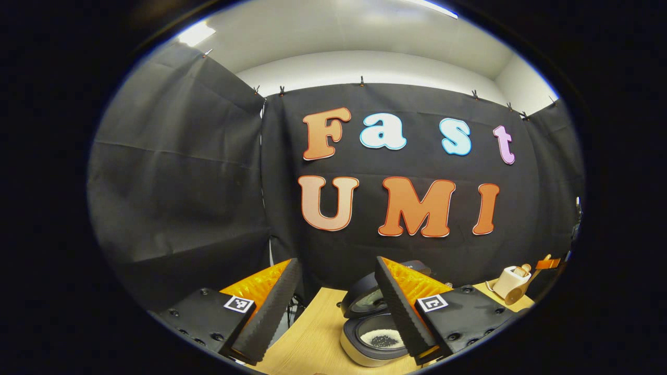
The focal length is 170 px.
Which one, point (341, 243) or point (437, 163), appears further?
point (341, 243)

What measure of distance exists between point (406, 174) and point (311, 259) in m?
0.74

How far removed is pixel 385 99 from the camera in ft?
2.51

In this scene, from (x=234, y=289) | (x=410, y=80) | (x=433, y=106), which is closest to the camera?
(x=234, y=289)

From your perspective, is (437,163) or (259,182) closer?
(437,163)

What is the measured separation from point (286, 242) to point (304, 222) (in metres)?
0.20

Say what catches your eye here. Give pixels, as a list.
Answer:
- rice cooker (365,350)
- white chopstick holder (507,282)

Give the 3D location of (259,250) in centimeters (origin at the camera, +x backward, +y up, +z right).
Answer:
(-82.2, -39.0, -41.8)

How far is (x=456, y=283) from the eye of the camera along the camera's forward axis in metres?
0.57

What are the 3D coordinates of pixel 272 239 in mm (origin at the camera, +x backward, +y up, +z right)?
(-947, -351, -382)

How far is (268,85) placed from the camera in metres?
1.00

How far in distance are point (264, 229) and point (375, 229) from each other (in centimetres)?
62.9

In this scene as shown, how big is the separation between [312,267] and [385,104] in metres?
1.15

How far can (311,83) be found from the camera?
3.083 ft

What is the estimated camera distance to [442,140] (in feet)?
2.18

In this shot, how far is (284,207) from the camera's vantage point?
0.93 m

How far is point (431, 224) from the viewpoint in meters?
0.66

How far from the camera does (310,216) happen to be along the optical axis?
86.7 centimetres
